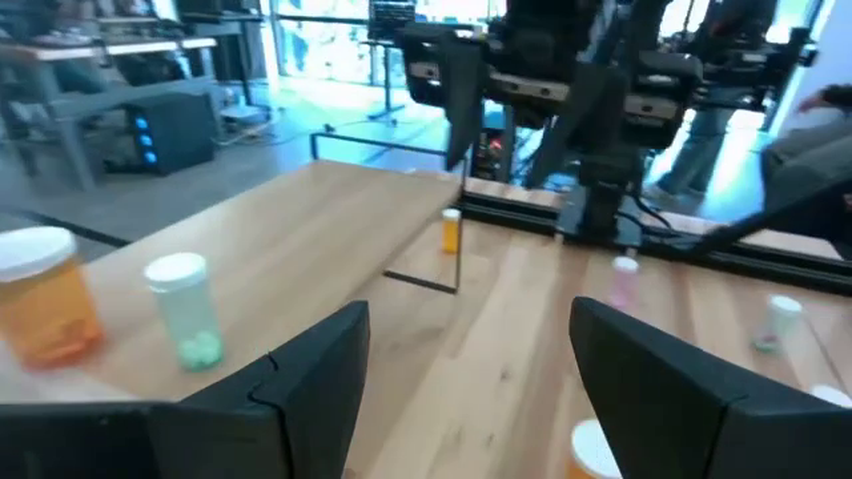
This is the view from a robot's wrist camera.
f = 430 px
- At what distance from the camera does the small bottle @ (x=176, y=273) appear (m)? Tell me briefly.
- The distance from the camera to the small bottle @ (x=176, y=273) is 0.218 metres.
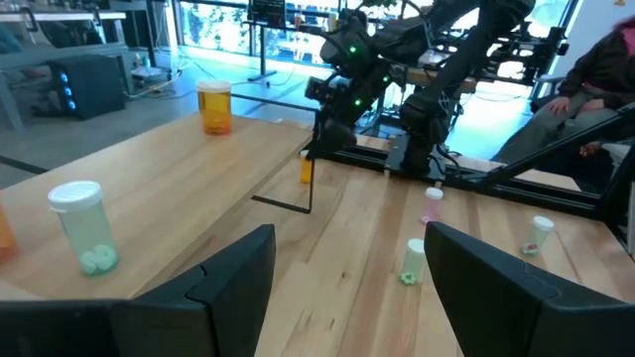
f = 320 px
- At what distance from the camera does the small bottle @ (x=75, y=203) appear (m)? Tell me briefly.
- The distance from the camera to the small bottle @ (x=75, y=203) is 0.197 metres.
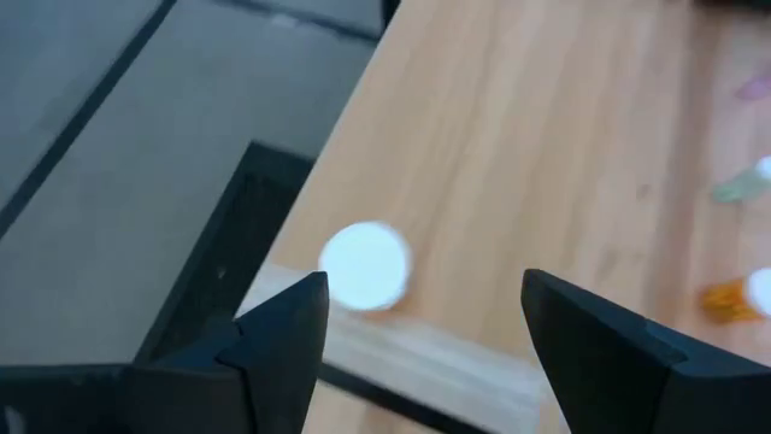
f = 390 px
- At what distance from the camera does the small bottle @ (x=737, y=299) appear (m)? Tell me briefly.
- The distance from the camera to the small bottle @ (x=737, y=299) is 0.348 metres.
